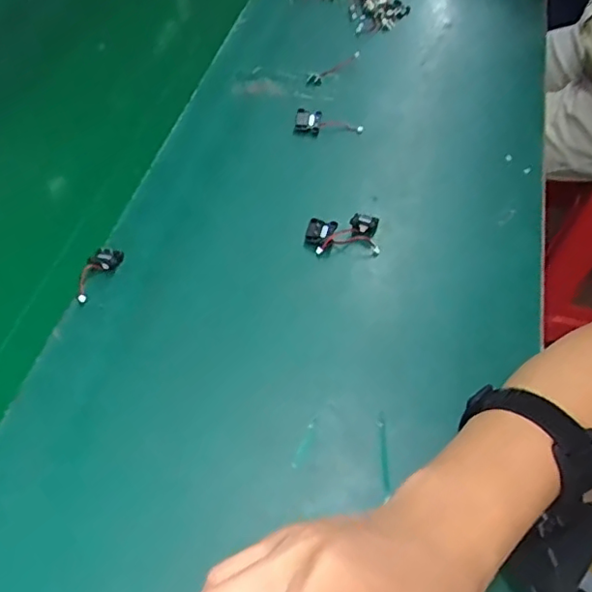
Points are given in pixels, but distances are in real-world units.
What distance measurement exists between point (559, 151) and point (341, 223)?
988 millimetres

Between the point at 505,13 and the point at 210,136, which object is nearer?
the point at 210,136

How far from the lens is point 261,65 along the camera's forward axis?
0.624m

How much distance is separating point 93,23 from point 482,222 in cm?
48.6

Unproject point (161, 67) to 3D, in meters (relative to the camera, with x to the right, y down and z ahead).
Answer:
(-0.143, -0.242, 0.634)

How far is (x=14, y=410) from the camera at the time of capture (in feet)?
1.334

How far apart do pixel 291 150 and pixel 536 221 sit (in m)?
0.221

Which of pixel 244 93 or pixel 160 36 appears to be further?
pixel 160 36

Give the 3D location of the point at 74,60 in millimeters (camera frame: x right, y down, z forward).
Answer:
(-235, -251, 639)

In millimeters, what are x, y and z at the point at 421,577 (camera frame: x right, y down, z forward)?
(46, 105, 223)

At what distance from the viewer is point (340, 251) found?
47.7 centimetres

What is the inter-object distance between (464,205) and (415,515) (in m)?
0.320

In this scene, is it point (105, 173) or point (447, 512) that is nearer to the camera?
point (447, 512)

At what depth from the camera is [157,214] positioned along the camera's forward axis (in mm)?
504

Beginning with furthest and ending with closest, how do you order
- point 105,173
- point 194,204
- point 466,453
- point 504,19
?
point 504,19
point 105,173
point 194,204
point 466,453

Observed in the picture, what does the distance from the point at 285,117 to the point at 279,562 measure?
17.07 inches

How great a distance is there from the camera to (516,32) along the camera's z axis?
0.737 m

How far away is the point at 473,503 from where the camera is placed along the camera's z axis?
10.64 inches

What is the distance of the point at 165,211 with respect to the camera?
504 mm

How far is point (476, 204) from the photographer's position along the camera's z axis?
1.708ft

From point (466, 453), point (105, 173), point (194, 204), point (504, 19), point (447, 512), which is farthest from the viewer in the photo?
point (504, 19)

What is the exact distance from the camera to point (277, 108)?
1.899 feet

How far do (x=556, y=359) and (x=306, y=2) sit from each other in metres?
0.534
